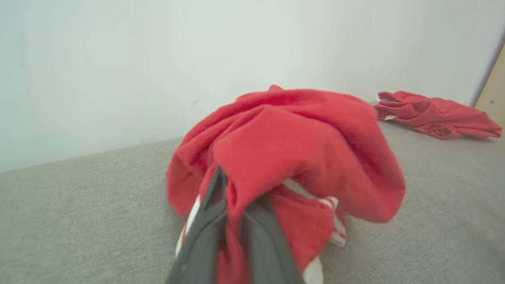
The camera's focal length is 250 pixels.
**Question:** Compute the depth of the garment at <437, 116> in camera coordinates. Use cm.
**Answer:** 40.5 cm

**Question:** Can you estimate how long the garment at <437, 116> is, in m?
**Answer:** 0.215 m

